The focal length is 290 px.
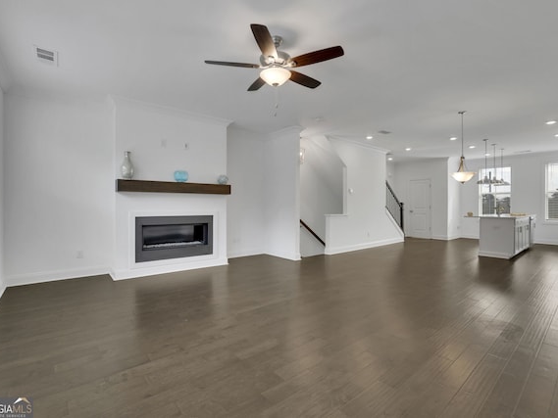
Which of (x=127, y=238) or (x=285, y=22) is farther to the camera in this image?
(x=127, y=238)

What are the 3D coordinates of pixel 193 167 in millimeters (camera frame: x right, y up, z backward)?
(-1554, 750, -5382)

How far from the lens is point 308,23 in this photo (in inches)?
104

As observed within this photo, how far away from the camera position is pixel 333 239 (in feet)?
23.6

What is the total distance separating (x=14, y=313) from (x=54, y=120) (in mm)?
2969

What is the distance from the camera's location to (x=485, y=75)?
3.64 m

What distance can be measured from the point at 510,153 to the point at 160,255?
33.8 feet

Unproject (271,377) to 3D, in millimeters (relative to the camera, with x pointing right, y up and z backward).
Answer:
(-53, -1163, -2021)

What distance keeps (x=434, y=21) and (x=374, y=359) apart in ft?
9.61

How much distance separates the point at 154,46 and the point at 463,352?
4.03 meters

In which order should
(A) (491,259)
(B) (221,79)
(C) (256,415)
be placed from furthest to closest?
(A) (491,259), (B) (221,79), (C) (256,415)

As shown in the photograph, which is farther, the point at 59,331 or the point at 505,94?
the point at 505,94

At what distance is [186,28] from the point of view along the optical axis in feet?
9.03

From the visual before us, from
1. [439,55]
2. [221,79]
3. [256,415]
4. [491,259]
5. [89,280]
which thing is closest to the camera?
[256,415]

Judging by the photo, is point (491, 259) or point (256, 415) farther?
point (491, 259)

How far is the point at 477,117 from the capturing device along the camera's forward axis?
5.40 metres

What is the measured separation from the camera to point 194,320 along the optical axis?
3025mm

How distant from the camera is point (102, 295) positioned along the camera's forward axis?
3871mm

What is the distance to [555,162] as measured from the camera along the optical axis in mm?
8671

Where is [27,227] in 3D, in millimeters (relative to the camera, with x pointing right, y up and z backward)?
(-3764, -281, -4471)

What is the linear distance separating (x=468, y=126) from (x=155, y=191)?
6.23 metres

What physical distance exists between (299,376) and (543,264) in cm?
632

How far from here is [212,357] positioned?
90.1 inches
